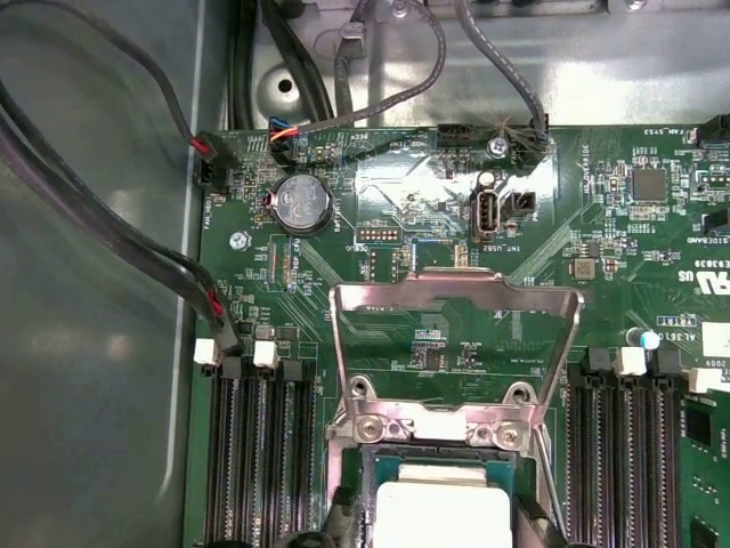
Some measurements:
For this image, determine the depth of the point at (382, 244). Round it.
About 0.17 m
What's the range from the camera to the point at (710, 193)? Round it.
About 0.16 m
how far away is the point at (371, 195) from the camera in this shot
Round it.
About 0.17 m
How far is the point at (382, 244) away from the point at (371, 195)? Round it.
About 0.02 m
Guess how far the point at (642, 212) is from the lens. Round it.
About 0.16 m
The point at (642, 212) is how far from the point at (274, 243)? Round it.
About 0.14 m
